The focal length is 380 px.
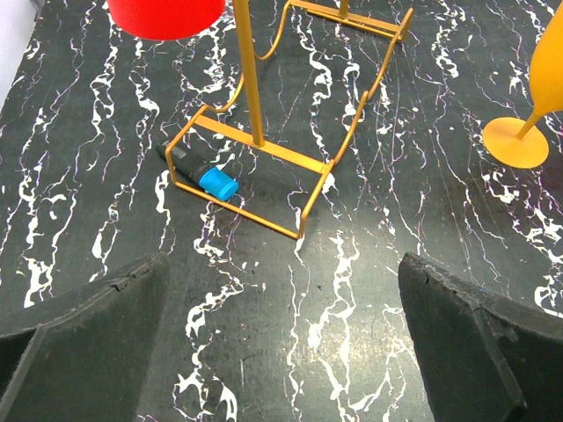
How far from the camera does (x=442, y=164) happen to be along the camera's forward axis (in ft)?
1.376

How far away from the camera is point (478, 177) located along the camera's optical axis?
411 mm

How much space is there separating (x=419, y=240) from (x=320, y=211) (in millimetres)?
102

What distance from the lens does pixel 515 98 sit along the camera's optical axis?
1.541 feet

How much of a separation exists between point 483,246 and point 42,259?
1.410ft

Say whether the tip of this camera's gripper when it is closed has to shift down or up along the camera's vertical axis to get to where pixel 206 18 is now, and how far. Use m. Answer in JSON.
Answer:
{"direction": "up", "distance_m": 0.153}

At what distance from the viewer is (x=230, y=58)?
507mm

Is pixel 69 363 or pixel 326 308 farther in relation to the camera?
pixel 326 308

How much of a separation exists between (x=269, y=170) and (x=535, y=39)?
437mm

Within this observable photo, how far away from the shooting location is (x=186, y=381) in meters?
0.313

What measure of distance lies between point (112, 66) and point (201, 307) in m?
0.351

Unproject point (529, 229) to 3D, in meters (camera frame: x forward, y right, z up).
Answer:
(0.378, 0.252, -0.019)

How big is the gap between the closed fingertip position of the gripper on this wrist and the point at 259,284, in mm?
211

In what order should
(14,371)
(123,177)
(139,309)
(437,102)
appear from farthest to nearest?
(437,102) > (123,177) > (139,309) > (14,371)

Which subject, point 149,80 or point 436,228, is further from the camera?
point 149,80

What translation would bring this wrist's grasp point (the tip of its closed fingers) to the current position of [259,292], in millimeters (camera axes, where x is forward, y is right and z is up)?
(200, -20, -56)

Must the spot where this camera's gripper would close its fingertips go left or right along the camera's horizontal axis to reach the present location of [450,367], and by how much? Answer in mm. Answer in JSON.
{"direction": "right", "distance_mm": 45}

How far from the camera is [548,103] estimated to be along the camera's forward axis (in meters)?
0.354

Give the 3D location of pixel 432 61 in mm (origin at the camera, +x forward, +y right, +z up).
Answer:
(504, 202, 201)

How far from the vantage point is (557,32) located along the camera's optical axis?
310 mm

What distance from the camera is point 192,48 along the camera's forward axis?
1.692 ft

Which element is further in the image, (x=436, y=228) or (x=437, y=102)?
(x=437, y=102)

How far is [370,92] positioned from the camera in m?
0.471

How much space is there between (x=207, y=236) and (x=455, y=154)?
0.289 metres

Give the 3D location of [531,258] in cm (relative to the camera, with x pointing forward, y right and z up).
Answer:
(36.4, 24.6, -4.6)

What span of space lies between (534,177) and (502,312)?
402mm

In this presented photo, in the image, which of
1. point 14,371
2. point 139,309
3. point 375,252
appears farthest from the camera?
point 375,252
